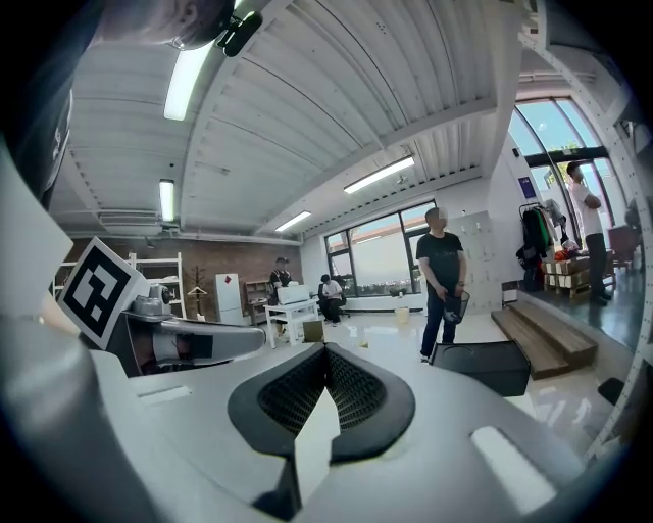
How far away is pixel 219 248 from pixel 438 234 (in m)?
4.62

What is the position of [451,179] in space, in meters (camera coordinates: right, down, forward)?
(2.668, -1.872, 2.554)

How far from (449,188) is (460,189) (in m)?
0.25

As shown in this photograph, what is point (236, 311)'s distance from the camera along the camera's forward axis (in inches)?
127.26

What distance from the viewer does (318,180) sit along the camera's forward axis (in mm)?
2466

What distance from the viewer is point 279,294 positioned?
235.0 cm

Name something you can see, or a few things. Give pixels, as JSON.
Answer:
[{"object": "black box", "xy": [490, 366]}, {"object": "black mesh basket", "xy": [455, 305]}]

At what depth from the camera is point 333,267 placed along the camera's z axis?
16.817 ft

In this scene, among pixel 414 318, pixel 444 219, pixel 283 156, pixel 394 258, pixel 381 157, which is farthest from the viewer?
pixel 394 258

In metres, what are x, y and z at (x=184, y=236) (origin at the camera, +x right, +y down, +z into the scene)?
(-3.307, -0.681, 2.779)

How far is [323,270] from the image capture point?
505.8 cm

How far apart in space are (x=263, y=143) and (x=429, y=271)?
2.43 meters

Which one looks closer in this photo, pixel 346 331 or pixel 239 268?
pixel 346 331

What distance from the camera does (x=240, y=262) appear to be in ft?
13.24

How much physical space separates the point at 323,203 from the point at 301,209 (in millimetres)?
590

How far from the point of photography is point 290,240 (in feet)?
16.61

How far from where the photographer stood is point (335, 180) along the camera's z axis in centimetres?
237.6

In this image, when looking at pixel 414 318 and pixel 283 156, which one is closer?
pixel 283 156
